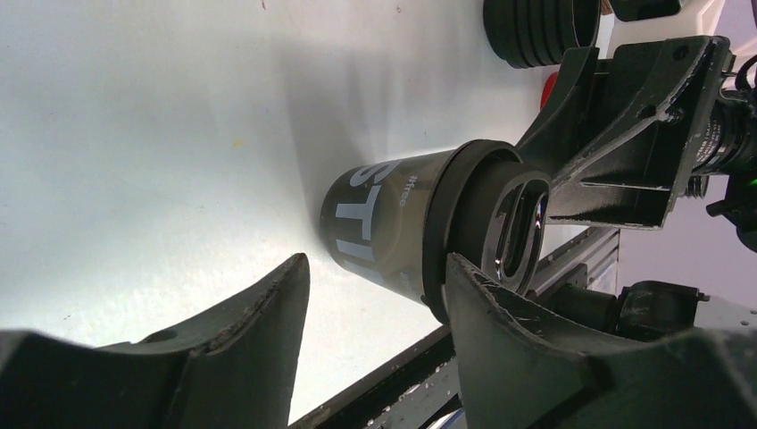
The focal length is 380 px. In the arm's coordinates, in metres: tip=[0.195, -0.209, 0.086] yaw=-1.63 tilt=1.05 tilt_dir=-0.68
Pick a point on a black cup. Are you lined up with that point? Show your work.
Black cup: pixel (413, 209)
Going straight down, the gripper lands at: (268, 239)
Gap right in the image ≈ 0.022 m
Gap up in the image ≈ 0.019 m
Image right, in the arm's axes = (cos(yaw), sin(yaw)) = (cos(-1.63), sin(-1.63)) = (-0.059, -0.998)
Image up, in the arm's axes = (-sin(yaw), cos(yaw)) = (0.998, -0.059)
Move = gap right × image right + gap up × image up = 0.022 × (-0.059, -0.998) + 0.019 × (0.998, -0.059) = (0.018, -0.023) m
New position = tip + move = (0.195, -0.209) + (0.018, -0.023) = (0.213, -0.232) m
Length of the move = √(0.018² + (-0.023)²) = 0.029 m
Lined up (within 0.02 m)? 0.029 ≥ 0.02, so no
